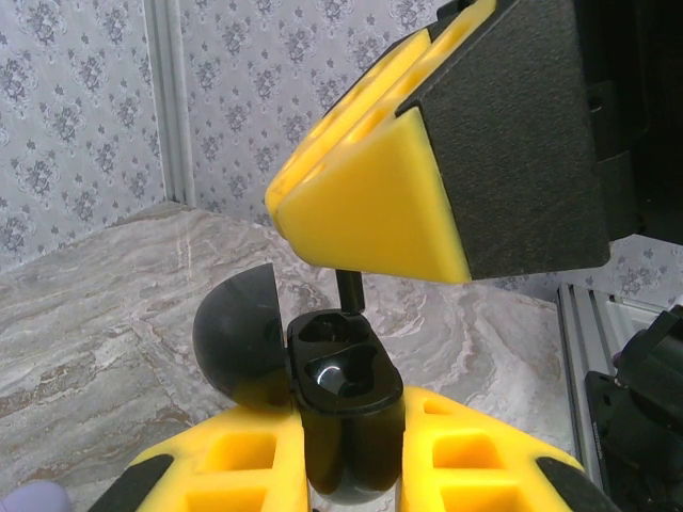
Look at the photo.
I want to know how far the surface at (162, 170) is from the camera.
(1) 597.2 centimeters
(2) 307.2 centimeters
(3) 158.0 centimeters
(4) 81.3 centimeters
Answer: (4) 81.3 centimeters
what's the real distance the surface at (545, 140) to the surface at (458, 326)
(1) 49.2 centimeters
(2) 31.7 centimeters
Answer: (1) 49.2 centimeters
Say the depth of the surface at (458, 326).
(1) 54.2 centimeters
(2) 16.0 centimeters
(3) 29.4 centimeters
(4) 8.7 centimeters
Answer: (1) 54.2 centimeters
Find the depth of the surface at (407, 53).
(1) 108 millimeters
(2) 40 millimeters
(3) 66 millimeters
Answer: (1) 108 millimeters
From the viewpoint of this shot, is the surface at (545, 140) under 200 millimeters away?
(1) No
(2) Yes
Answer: (2) Yes
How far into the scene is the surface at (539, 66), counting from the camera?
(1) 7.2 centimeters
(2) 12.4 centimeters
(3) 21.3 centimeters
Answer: (1) 7.2 centimeters
